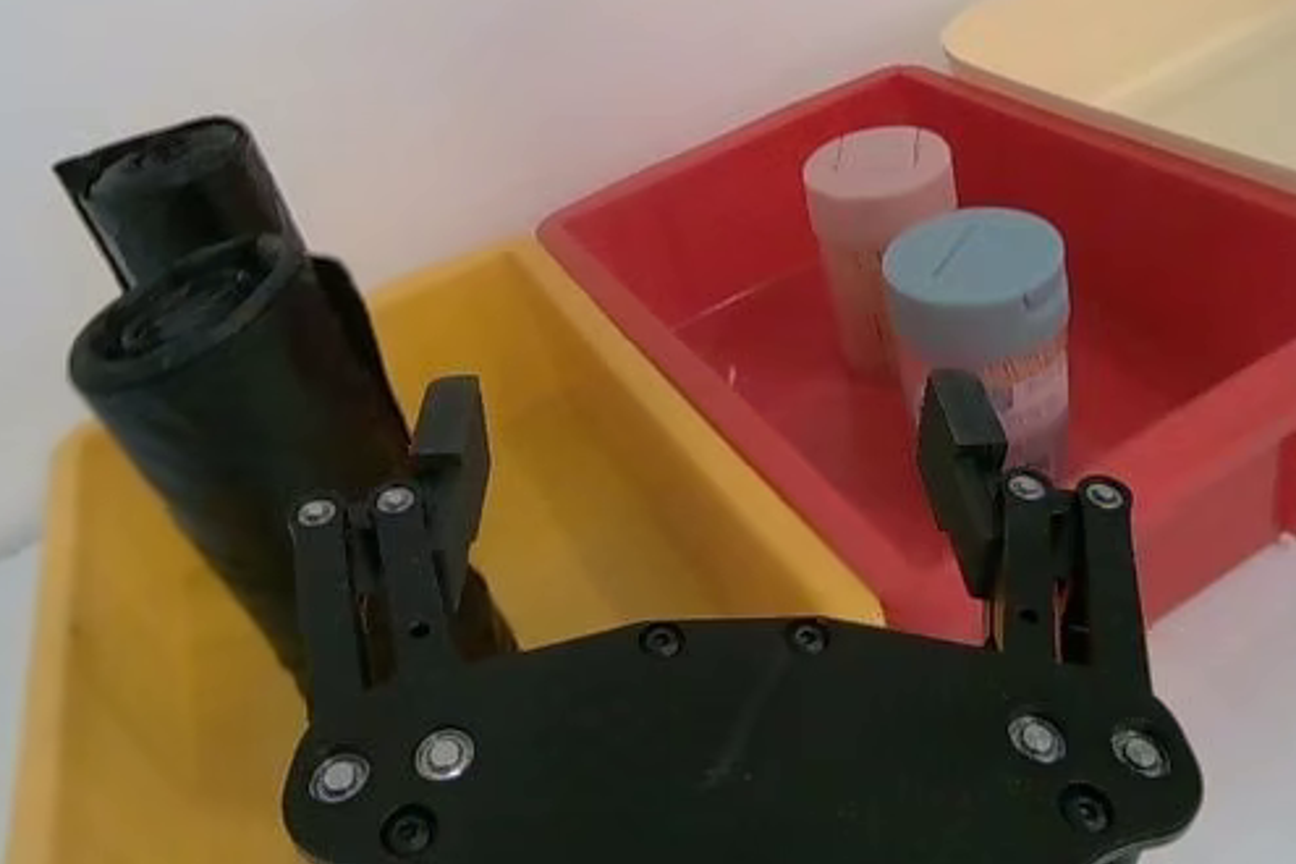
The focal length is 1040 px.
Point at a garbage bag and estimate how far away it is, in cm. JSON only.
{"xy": [218, 401], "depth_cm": 17.9}
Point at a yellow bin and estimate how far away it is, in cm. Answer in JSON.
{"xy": [113, 718], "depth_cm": 26.9}
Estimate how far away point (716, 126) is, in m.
0.51
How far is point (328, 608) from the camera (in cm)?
13.2
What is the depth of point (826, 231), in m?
0.35
